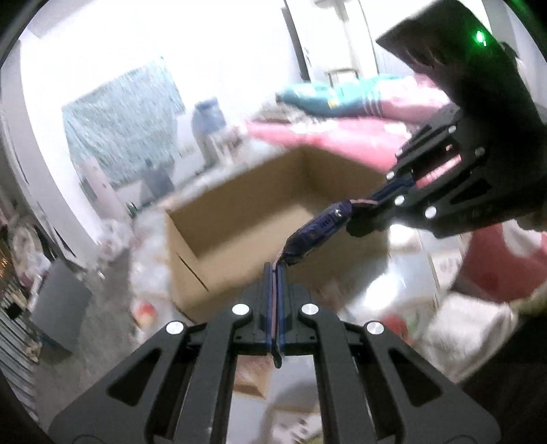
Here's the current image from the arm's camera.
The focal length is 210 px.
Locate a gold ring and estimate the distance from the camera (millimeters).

There isn't a gold ring in this view.

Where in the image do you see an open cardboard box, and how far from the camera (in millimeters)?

(191, 236), 369 mm

